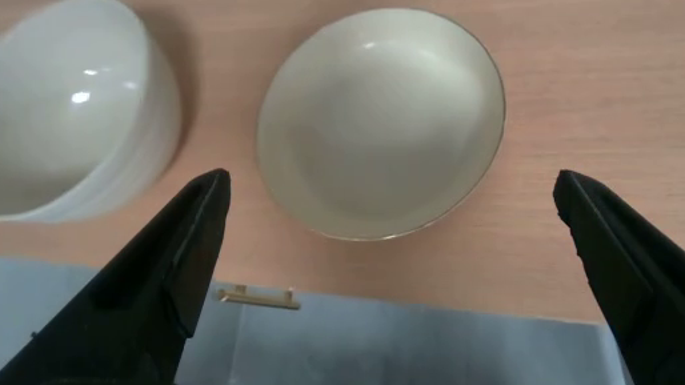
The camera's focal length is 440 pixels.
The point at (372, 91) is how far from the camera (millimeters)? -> Around 301 millimeters.
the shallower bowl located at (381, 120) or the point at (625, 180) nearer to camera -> That would be the point at (625, 180).
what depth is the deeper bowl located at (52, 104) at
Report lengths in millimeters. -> Estimated at 349 millimeters.
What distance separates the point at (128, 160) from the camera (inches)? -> Its depth is about 10.8 inches.
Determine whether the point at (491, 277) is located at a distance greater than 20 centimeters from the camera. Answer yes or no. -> Yes.
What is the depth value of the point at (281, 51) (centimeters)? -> The point at (281, 51) sits about 34.6 centimeters away.
